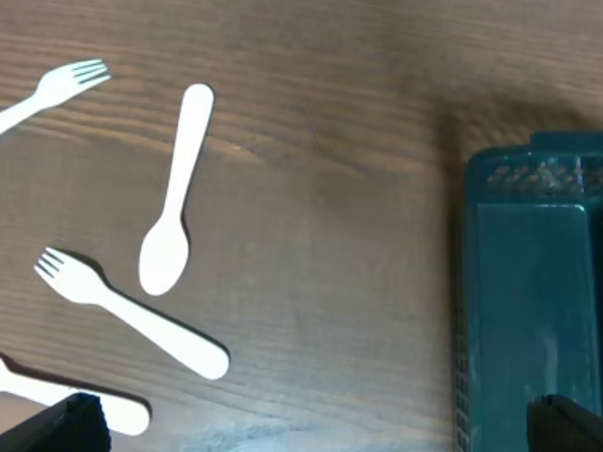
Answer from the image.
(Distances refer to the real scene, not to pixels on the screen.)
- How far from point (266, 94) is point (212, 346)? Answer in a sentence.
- It comes to 19.2 centimeters.
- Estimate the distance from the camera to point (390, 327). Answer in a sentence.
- Point (390, 327) sits about 36.7 centimeters away.
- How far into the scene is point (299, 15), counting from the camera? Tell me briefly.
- Roughly 41.0 centimeters from the viewpoint.
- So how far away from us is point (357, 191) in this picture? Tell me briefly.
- Roughly 38.4 centimeters from the viewpoint.
